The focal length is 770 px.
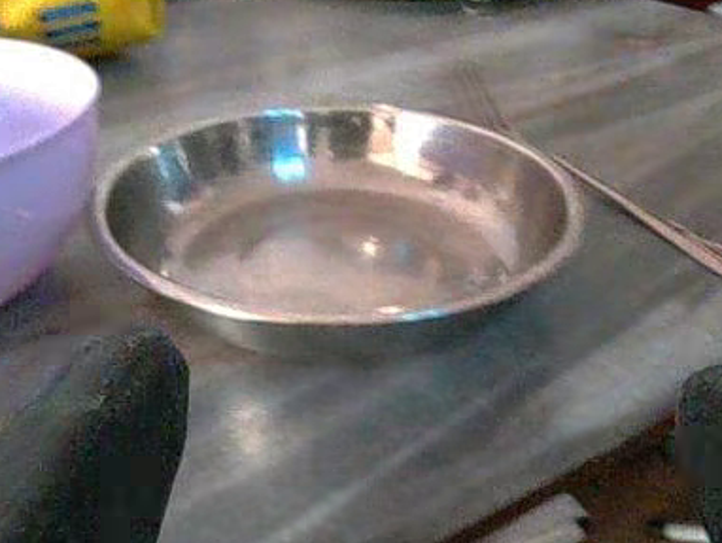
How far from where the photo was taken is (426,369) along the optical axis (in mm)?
222

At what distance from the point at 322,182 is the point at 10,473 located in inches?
9.49

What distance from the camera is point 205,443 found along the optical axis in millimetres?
195

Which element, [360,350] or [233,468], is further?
[360,350]

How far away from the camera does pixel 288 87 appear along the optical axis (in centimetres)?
43.5

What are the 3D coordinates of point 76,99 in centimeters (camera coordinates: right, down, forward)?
(-9.1, -5.5, 25.3)

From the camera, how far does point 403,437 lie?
19.9 cm

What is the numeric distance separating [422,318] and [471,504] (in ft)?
0.163

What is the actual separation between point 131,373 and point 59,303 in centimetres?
17.1

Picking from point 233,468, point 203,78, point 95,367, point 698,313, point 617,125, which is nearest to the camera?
point 95,367

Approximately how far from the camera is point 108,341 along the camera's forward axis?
94 mm

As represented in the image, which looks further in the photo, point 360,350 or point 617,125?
point 617,125

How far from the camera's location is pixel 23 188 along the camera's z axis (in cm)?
19.9

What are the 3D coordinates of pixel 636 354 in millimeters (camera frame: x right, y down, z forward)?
(84, 25, 230)

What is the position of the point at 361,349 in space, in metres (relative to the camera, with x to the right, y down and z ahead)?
(0.000, 0.022, 0.217)

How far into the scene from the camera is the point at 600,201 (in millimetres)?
315

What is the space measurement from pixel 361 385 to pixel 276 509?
0.050m

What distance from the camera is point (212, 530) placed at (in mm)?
171

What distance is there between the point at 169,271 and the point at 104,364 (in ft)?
0.537

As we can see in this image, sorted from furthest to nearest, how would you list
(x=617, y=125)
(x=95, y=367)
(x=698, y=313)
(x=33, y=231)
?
(x=617, y=125) → (x=698, y=313) → (x=33, y=231) → (x=95, y=367)

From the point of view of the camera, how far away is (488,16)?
23.09 inches

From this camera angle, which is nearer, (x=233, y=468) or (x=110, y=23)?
(x=233, y=468)
